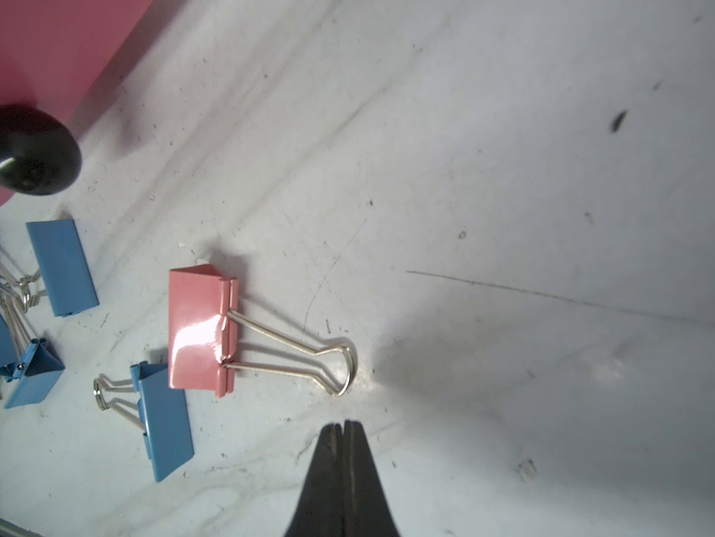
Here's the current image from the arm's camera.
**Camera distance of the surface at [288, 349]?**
The distance from the camera to the surface at [288, 349] comes out to 12.3cm.

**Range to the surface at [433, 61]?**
From the look of it, the surface at [433, 61] is 9.0cm from the camera.

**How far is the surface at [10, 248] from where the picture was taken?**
From where the picture was taken, the surface at [10, 248] is about 19.2cm away.

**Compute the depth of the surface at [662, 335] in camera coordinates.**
Measured from the camera, the surface at [662, 335] is 8.2cm away.

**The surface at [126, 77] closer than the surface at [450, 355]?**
no

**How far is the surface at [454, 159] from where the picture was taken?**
The estimated depth of the surface at [454, 159] from the camera is 9.2cm.

